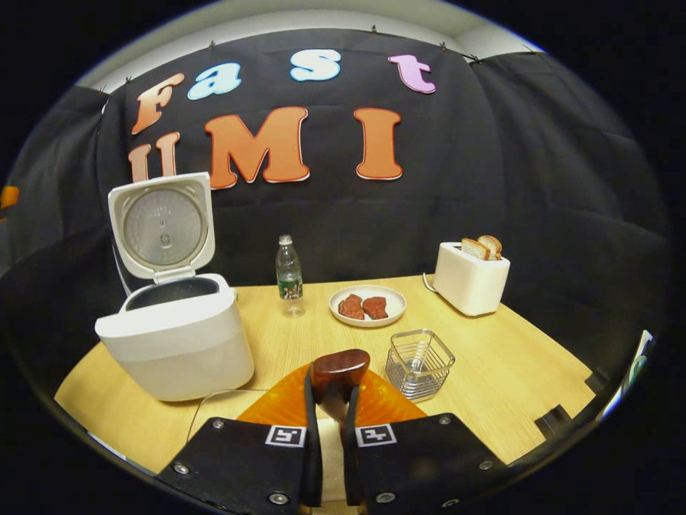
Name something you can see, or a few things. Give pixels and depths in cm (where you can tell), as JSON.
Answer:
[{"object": "toaster", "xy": [470, 279], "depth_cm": 46.6}, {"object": "wooden spoon", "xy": [338, 372], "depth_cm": 10.0}, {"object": "rice cooker", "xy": [172, 336], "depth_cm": 19.7}, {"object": "bottle", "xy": [289, 275], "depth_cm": 52.8}, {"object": "table", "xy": [511, 372]}, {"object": "wire chopstick holder", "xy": [419, 363]}]

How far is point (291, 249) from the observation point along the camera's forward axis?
526mm

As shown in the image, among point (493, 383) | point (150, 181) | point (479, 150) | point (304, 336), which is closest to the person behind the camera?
point (493, 383)

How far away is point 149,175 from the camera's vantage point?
58.3cm

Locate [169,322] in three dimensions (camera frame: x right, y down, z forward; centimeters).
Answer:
(-20.1, 8.5, 20.1)

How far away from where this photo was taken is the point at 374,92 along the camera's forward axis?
1.991ft

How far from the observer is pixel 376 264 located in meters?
0.822

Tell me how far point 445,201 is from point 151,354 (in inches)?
36.47

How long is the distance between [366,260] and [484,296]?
446mm

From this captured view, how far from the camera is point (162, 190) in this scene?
0.328m

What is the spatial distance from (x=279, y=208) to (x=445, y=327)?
2.017 feet

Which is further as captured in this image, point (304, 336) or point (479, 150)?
point (479, 150)

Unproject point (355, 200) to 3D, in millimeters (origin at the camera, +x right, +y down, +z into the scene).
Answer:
(43, -213, 738)

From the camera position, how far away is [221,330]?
0.805ft

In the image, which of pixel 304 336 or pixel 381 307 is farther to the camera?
pixel 381 307

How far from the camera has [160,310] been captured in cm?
21.8

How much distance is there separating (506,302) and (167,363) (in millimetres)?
1062

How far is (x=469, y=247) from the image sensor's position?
0.513m
